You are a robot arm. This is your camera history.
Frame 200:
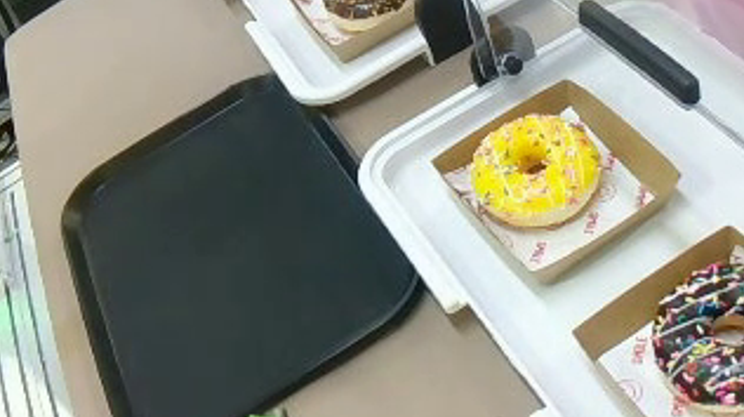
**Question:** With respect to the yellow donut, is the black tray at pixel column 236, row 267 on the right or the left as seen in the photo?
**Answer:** left

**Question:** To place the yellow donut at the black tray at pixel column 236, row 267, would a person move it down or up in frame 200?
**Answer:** down

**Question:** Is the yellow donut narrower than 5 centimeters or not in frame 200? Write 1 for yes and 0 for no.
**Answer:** 0

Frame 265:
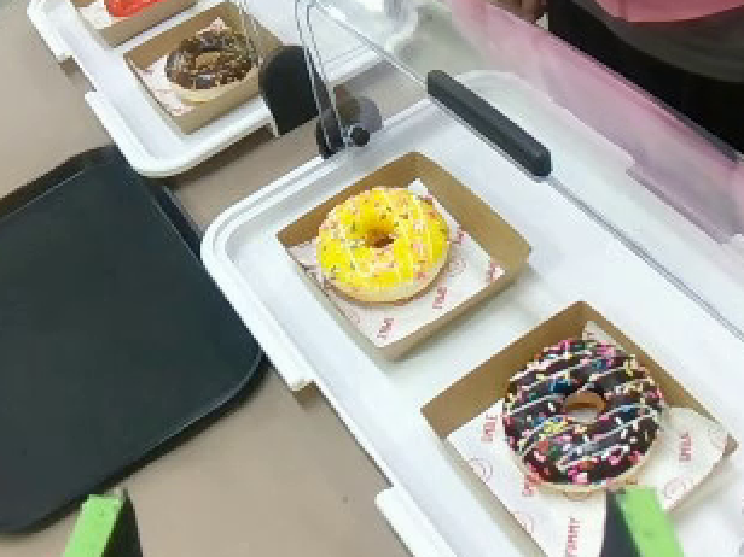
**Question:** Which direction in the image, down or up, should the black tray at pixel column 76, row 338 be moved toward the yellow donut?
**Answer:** up

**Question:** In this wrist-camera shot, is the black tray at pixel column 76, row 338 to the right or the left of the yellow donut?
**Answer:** left

